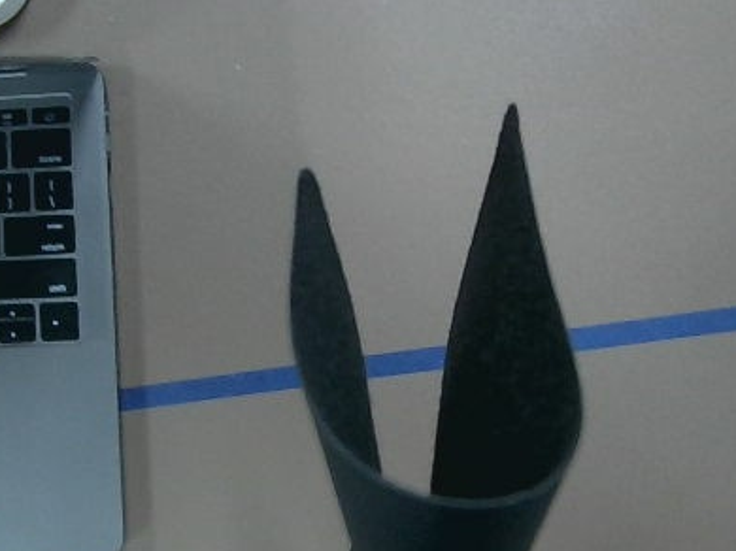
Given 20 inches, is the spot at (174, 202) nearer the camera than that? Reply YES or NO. YES
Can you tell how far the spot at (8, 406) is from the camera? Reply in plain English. Maybe 14.6 inches.
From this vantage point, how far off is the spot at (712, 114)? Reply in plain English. 14.4 inches, roughly.
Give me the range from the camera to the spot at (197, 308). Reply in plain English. Roughly 14.6 inches.
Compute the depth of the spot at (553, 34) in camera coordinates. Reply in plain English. The spot at (553, 34) sits about 14.5 inches away.
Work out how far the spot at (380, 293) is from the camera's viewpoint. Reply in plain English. I'd say 14.5 inches.
